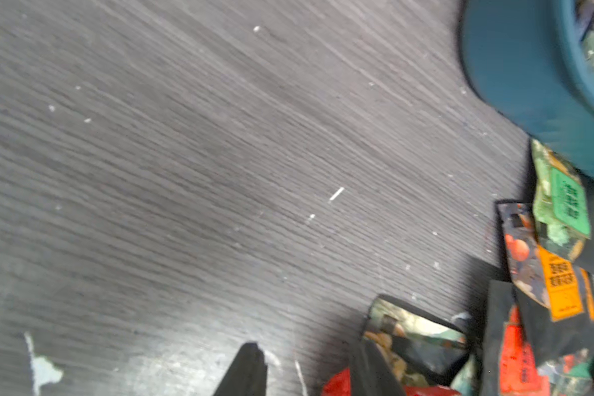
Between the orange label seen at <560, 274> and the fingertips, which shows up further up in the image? the orange label seen at <560, 274>
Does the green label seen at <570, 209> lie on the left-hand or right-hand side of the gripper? right
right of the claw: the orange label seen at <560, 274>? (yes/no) yes
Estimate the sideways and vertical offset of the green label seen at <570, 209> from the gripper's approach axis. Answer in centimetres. right: 19.1 centimeters; down: 4.0 centimeters
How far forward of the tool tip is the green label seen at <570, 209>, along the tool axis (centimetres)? approximately 13.9 centimeters
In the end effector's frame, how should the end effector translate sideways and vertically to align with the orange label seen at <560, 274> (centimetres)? right: 16.9 centimeters; down: 6.4 centimeters
